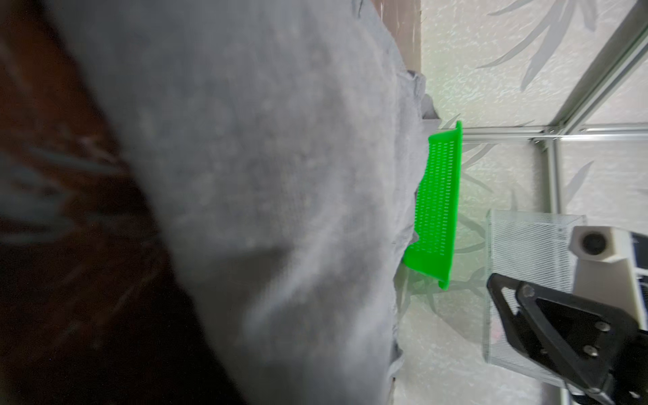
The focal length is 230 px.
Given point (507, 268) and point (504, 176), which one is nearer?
point (507, 268)

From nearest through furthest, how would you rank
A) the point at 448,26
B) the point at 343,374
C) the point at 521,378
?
the point at 343,374
the point at 448,26
the point at 521,378

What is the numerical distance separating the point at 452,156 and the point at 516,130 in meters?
0.355

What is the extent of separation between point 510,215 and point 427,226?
0.886 feet

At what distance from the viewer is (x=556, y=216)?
1.866ft

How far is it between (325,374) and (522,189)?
844mm

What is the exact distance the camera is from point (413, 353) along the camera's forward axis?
2.188 feet

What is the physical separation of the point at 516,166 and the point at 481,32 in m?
0.400

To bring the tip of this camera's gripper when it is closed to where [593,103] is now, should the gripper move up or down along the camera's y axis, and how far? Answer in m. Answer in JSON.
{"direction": "up", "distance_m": 0.274}

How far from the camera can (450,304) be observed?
661 millimetres

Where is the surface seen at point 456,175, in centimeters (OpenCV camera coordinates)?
(29.6, -5.3, 50.2)

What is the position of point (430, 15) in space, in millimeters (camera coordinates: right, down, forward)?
(225, -364, 474)

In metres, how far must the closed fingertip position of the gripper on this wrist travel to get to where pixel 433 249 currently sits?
0.490

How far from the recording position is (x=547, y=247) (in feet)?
1.846

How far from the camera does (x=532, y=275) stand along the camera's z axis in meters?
0.563

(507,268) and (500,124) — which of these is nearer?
(507,268)

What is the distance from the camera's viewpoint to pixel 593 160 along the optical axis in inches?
24.55

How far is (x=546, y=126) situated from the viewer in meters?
0.668

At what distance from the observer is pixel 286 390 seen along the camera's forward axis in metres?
0.062

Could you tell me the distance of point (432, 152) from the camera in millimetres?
564

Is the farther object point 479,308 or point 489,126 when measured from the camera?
point 489,126

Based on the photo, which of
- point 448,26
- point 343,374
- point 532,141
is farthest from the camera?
point 532,141

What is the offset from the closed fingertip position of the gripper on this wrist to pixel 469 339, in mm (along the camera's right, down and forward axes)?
(402, 303, 528)

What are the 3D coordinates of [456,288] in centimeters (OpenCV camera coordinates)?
(39.2, 23.8, 66.7)

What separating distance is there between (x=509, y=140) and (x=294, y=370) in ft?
2.994

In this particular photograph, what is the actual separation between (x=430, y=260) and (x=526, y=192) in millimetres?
408

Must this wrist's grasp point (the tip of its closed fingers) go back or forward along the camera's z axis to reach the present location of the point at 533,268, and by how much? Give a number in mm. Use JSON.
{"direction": "forward", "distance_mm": 471}
